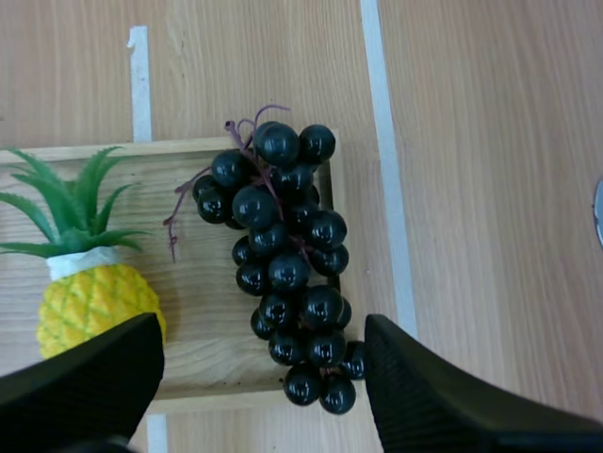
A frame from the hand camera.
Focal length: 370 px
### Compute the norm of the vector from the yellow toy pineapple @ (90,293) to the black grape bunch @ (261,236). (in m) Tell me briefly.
It's about 0.086 meters.

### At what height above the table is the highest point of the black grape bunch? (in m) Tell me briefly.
It reaches 0.069 meters.

